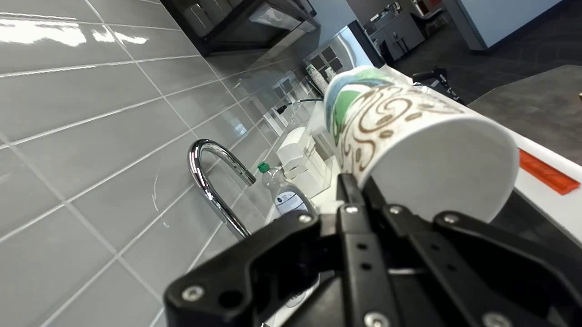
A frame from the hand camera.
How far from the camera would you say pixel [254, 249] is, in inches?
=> About 4.0 in.
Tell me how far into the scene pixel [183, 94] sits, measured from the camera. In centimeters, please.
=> Pixel [183, 94] sits about 92.9 cm away.
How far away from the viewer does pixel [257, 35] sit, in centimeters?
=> Looks like 156.6 cm.
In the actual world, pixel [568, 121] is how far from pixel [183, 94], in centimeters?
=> Looks like 224.3 cm.
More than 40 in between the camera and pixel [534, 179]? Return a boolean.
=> false
